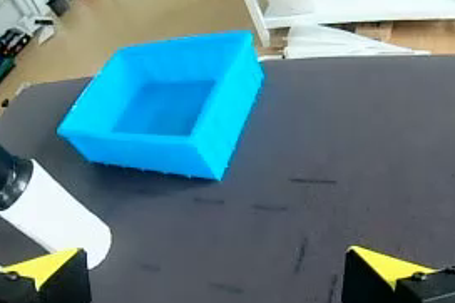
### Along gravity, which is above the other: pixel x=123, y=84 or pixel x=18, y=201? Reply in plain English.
It's pixel x=18, y=201.

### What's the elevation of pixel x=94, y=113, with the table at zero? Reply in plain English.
It's 44 mm up.

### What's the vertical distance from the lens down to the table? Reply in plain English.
It's 278 mm up.

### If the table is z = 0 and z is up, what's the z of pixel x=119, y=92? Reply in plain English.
It's 29 mm up.

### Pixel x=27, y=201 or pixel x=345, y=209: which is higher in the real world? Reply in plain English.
It's pixel x=27, y=201.

